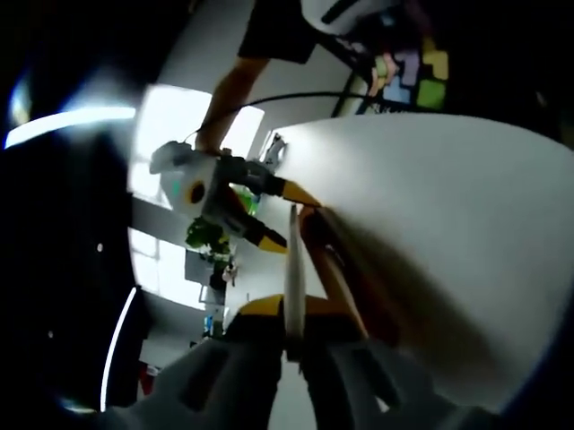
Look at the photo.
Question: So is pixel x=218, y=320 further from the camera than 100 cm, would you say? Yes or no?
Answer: Yes

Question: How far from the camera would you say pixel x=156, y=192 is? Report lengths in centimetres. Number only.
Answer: 230.8

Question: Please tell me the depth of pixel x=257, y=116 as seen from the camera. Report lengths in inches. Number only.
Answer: 86.5

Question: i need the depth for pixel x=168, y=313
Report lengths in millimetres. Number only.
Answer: 3343

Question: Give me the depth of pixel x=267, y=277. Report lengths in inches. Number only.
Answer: 17.1

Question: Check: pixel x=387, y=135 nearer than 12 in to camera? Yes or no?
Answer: Yes

